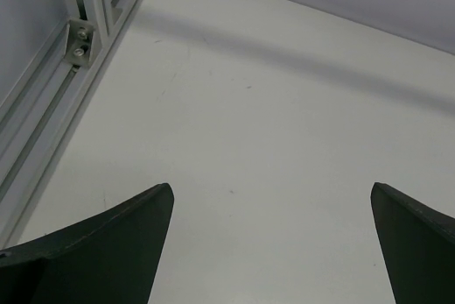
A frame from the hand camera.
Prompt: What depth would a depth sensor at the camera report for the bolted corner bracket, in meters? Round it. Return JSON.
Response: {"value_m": 0.43}

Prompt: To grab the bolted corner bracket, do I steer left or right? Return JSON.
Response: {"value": "left"}

